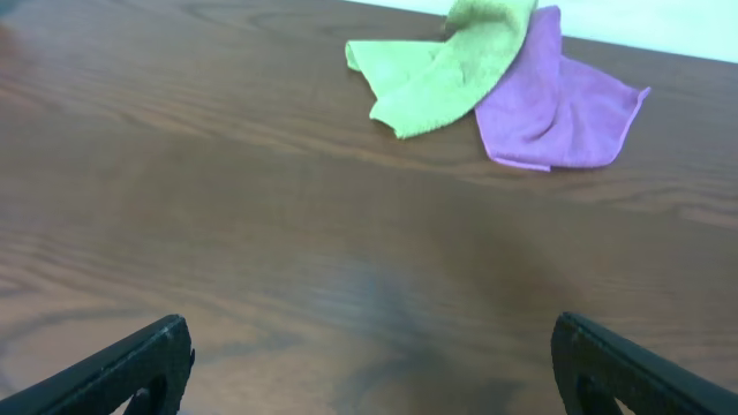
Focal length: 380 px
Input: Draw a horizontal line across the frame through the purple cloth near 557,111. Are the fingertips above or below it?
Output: In the frame, the fingertips are below the purple cloth near 557,111.
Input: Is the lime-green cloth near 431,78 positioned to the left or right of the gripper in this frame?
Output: For the lime-green cloth near 431,78, it's right.
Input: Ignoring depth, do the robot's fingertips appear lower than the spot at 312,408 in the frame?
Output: No.
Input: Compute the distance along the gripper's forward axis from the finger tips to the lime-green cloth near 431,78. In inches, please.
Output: Approximately 15.3 inches.
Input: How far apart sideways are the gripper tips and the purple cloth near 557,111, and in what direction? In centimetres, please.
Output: Around 21.1 centimetres right.
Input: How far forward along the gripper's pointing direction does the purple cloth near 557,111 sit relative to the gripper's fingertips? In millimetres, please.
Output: 351 millimetres more.
